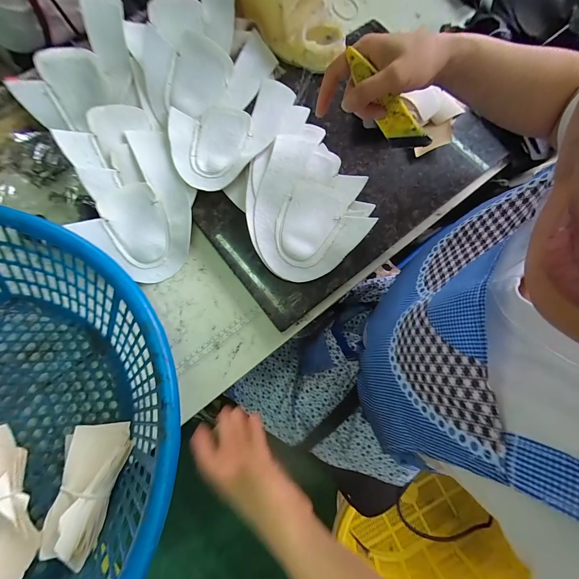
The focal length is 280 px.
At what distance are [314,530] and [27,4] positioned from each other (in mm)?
1278

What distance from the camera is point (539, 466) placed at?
151 millimetres

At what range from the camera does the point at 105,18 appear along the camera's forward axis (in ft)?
1.364

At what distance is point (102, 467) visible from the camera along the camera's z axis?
34.2 cm

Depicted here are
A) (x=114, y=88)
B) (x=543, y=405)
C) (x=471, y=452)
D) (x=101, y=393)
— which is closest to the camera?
(x=543, y=405)

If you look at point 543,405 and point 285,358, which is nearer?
point 543,405

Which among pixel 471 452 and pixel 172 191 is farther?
pixel 172 191

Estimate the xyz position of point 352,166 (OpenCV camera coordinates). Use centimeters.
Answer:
(10.5, -20.5, 45.3)

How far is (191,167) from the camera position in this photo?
0.435 meters

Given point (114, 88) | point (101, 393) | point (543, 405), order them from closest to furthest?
point (543, 405)
point (101, 393)
point (114, 88)

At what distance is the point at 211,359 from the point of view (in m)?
0.415

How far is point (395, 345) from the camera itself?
0.870ft

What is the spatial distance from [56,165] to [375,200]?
52.5cm

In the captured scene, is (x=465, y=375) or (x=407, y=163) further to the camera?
(x=407, y=163)

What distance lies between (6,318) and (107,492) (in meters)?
0.279

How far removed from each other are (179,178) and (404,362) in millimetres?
405

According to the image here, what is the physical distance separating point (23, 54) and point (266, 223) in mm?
1091

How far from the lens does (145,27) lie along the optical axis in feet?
1.379

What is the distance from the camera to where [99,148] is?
420 mm

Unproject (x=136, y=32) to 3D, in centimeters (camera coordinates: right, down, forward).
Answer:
(-23.8, -40.1, 42.5)

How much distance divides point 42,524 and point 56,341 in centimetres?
21.6

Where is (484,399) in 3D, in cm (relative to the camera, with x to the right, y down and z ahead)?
(12.9, 7.2, 18.2)

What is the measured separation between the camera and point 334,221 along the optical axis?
0.414 metres
